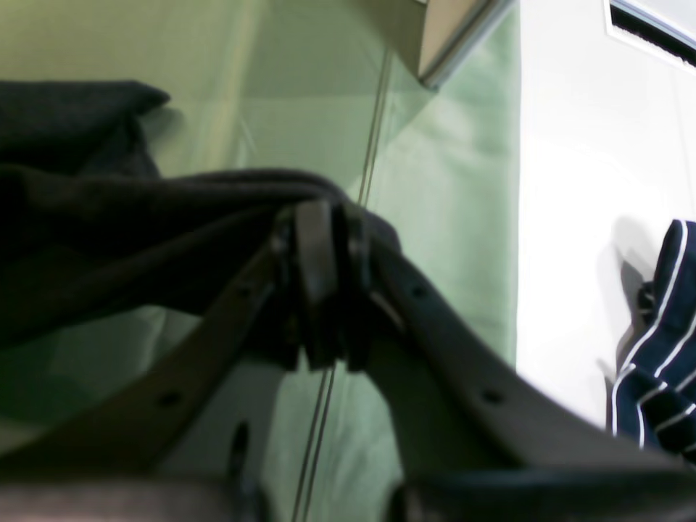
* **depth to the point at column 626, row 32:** 0.567m
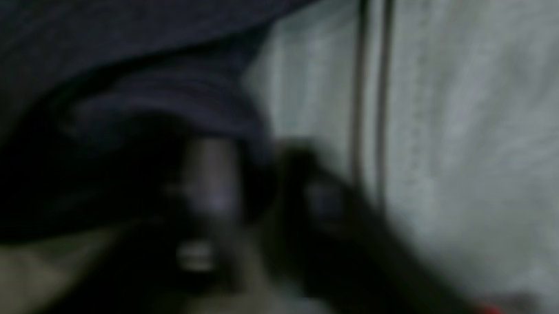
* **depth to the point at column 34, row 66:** 0.099m
